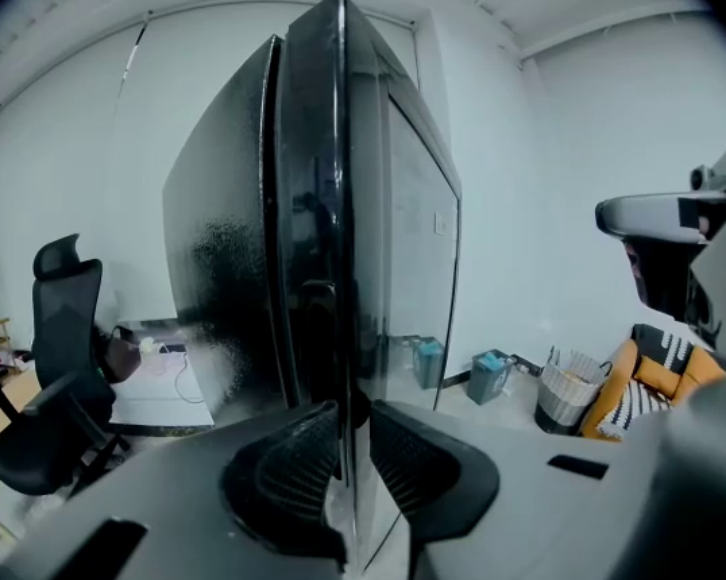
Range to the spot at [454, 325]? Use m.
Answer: Its depth is about 1.130 m.
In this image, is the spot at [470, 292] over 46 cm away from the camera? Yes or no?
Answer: yes
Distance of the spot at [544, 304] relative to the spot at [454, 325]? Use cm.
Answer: It's about 111.6 cm.
